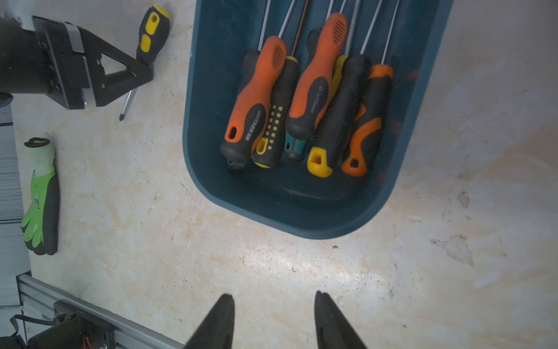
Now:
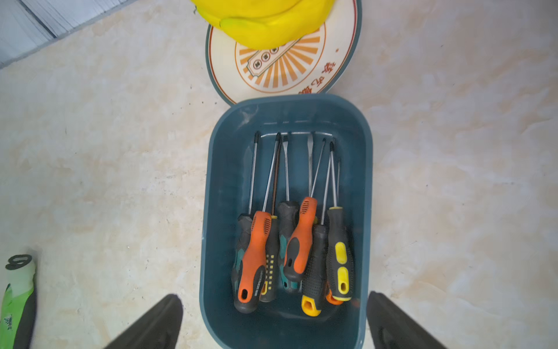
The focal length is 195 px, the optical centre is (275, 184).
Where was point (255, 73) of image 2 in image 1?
out of view
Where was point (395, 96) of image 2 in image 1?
out of view
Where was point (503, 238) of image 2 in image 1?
out of view
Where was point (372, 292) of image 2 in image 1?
on the gripper
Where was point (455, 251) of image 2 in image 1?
out of view
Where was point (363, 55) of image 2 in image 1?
out of view
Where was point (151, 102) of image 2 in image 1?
out of view
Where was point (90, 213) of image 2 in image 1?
hidden
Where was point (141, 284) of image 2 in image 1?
[147, 167]
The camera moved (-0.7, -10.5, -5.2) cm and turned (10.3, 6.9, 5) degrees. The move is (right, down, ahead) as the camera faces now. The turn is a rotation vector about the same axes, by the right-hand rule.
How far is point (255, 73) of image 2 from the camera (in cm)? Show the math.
Match in image 1: out of view, so can't triangulate
Depth ~ 26.4 cm
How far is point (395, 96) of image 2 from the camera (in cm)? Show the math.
Match in image 1: out of view, so can't triangulate
Depth ~ 22.5 cm
